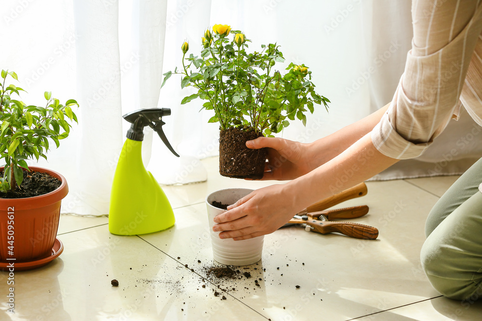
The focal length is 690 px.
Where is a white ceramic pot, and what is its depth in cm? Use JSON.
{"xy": [229, 245], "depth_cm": 130.4}
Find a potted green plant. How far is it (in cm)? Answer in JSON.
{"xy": [245, 95], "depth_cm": 121.2}
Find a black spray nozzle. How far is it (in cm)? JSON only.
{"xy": [149, 121], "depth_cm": 141.1}
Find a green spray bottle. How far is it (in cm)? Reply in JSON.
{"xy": [139, 182], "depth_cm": 144.4}
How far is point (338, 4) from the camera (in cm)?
184.2
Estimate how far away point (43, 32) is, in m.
1.466
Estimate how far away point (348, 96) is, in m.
1.894
